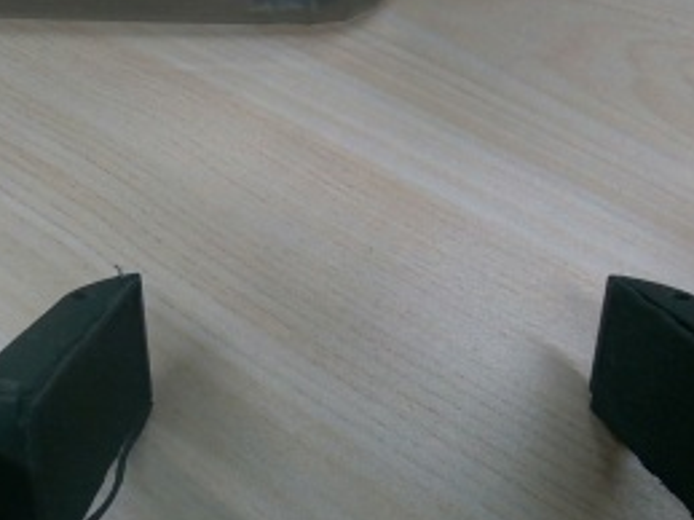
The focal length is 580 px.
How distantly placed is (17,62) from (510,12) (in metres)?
0.127

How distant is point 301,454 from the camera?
0.098 m

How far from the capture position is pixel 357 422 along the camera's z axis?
0.330 feet

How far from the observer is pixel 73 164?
0.414 feet

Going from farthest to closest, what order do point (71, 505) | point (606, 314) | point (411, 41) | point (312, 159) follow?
point (411, 41)
point (312, 159)
point (606, 314)
point (71, 505)

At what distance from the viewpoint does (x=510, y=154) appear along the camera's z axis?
0.132m

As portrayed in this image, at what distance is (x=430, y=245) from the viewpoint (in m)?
0.119

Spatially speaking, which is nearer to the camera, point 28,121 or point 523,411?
point 523,411

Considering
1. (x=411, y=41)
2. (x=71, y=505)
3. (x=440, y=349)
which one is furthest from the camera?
(x=411, y=41)

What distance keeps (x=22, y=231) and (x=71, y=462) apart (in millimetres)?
70

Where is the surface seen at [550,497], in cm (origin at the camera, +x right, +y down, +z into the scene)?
(3.3, 3.9, 9.6)

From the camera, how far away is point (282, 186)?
12.5 cm

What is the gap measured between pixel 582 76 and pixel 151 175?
0.345ft

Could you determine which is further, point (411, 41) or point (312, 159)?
point (411, 41)

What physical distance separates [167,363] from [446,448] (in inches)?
2.03

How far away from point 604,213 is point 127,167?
0.103m

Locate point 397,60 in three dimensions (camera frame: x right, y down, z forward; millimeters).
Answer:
(12, -49, 145)

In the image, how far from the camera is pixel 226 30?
0.149 m

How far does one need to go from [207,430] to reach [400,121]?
0.080 metres

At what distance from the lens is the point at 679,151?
13.4 centimetres

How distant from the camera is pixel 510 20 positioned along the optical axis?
0.505ft

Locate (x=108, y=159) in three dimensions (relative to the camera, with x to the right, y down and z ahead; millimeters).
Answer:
(-53, -22, 127)

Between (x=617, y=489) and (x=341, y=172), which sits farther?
(x=341, y=172)
